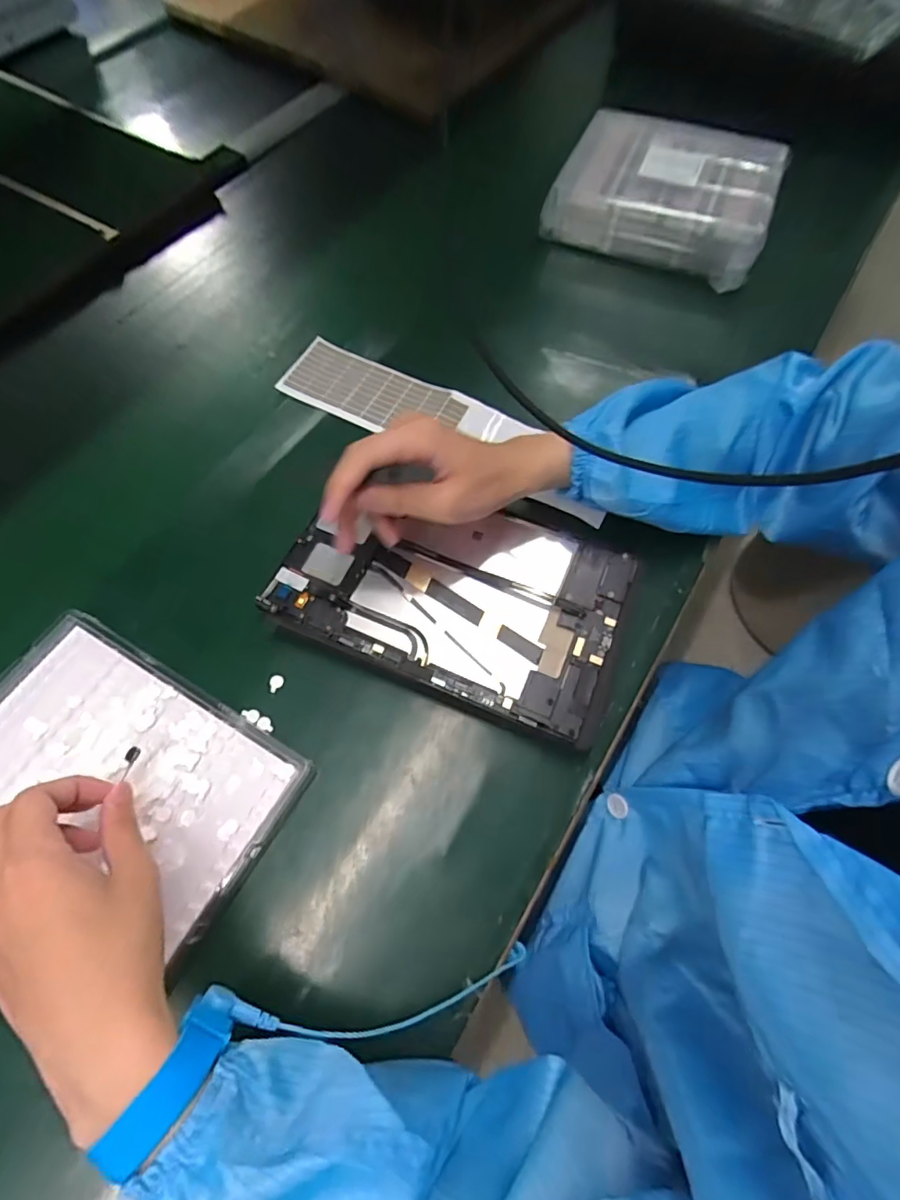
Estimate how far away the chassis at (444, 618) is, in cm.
39.5
